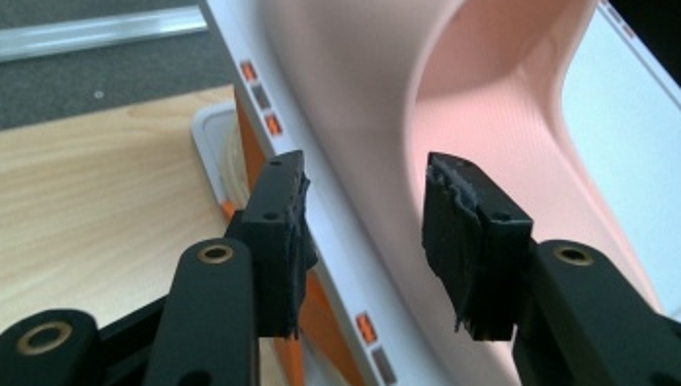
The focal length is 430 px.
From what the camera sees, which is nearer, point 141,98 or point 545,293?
point 545,293

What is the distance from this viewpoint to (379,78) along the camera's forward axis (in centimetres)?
13.4

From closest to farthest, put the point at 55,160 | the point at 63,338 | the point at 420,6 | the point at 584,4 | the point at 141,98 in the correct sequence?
1. the point at 63,338
2. the point at 420,6
3. the point at 584,4
4. the point at 55,160
5. the point at 141,98

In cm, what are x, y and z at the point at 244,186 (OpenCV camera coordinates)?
(-6.6, -0.5, 28.9)

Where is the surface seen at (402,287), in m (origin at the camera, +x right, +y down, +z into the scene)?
(0.021, 0.033, 0.148)

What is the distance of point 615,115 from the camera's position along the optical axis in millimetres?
227

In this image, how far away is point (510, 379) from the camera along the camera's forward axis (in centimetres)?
11.7

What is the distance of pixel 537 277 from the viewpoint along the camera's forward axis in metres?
0.07

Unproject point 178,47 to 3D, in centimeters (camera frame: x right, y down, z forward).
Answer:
(-44.4, -39.9, 113.1)

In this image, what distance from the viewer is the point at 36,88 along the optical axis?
3.209ft

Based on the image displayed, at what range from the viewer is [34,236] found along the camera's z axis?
0.28 m

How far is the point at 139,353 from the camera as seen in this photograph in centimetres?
6.8

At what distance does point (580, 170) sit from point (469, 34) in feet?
0.23

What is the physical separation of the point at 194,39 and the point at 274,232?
1227 millimetres

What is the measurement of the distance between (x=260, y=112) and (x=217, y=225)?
0.17 meters

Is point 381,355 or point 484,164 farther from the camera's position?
point 484,164

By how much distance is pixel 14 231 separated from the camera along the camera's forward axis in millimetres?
274

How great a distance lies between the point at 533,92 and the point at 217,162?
23.1 centimetres

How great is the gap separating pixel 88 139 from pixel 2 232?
0.280ft

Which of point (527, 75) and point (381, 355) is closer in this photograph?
point (381, 355)

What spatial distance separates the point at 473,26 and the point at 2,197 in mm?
313

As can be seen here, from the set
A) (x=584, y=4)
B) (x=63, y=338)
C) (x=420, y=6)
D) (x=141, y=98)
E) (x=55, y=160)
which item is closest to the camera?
(x=63, y=338)

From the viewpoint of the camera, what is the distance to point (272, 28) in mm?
169
